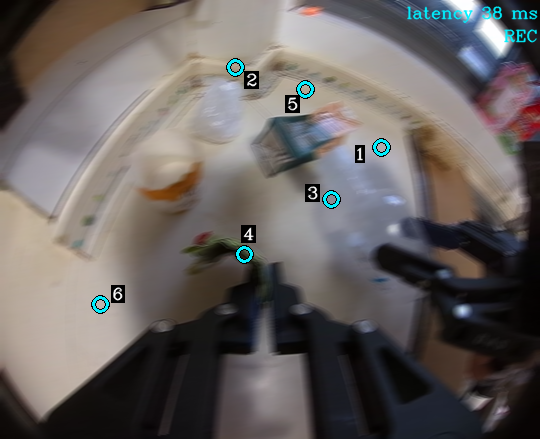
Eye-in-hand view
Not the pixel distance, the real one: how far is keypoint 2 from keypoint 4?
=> 25.3 cm
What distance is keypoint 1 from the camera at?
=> 22.6 cm
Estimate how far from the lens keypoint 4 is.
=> 10.5 cm
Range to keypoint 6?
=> 11.5 cm
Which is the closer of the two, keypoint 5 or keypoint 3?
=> keypoint 3
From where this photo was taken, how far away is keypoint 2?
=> 23.2 cm
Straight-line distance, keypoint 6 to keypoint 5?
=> 34.5 cm
